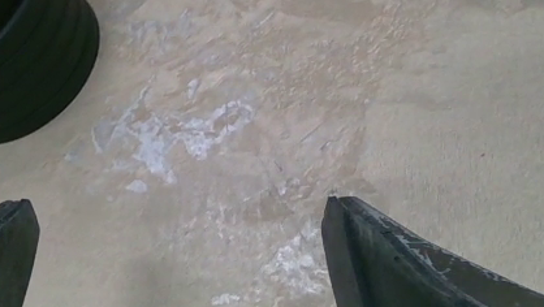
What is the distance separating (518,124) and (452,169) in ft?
0.093

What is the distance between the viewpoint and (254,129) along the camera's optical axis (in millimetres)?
213

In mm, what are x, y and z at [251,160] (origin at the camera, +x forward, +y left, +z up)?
(208, 8, -2)

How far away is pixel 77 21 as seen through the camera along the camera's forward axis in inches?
8.78

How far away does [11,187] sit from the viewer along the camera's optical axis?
0.218 m

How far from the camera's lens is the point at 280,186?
0.664 feet

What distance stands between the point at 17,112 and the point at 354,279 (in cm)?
15.2

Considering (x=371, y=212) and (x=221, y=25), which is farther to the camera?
(x=221, y=25)

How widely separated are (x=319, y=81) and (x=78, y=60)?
0.100 m

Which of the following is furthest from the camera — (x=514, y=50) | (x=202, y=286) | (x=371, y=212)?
(x=514, y=50)

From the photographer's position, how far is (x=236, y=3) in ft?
0.791

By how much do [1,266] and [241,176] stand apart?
0.101m

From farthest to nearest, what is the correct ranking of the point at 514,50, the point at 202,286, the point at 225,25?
the point at 225,25, the point at 514,50, the point at 202,286

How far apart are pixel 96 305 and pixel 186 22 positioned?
0.401 ft

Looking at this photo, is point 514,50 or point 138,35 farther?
point 138,35

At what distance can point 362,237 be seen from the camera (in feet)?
0.418

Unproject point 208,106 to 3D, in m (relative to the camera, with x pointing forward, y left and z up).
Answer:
(0.221, 0.026, 0.019)

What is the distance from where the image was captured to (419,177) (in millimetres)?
196

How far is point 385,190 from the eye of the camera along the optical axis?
7.73 inches

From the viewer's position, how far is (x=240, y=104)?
219 millimetres

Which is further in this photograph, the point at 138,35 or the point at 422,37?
the point at 138,35

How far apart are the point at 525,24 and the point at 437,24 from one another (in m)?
0.030

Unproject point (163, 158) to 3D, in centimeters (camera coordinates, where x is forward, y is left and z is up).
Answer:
(21.4, 4.2, -0.2)
